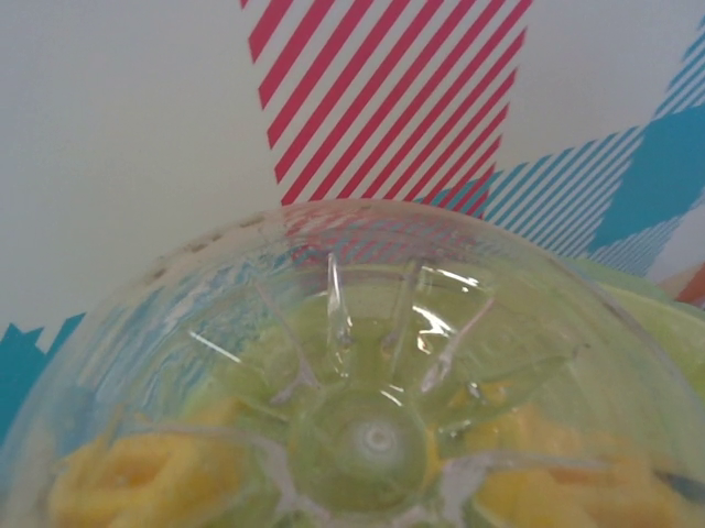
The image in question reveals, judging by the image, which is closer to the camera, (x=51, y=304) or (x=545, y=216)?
(x=51, y=304)

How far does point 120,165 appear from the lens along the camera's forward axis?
11.1cm

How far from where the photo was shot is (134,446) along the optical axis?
2.82 inches

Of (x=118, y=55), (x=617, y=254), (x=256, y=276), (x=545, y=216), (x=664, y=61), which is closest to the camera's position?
(x=118, y=55)

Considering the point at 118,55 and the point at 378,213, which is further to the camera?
the point at 378,213

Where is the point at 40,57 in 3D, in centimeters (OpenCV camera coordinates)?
(-6.4, -4.3, 8.9)

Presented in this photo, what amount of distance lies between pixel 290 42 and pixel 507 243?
13.8cm

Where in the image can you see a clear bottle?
(364, 363)

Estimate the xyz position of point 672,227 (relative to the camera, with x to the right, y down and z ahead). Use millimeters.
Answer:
(219, -26, 286)

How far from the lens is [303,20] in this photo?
10.6 centimetres

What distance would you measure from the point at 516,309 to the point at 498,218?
43 millimetres

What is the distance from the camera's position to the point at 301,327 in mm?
159

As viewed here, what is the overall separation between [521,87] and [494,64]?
0.018 meters

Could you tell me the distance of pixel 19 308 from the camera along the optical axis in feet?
0.413

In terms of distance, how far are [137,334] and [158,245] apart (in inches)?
1.14

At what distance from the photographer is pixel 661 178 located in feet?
0.773

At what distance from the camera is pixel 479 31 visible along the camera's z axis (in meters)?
0.128

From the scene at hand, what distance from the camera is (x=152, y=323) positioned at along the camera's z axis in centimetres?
13.6
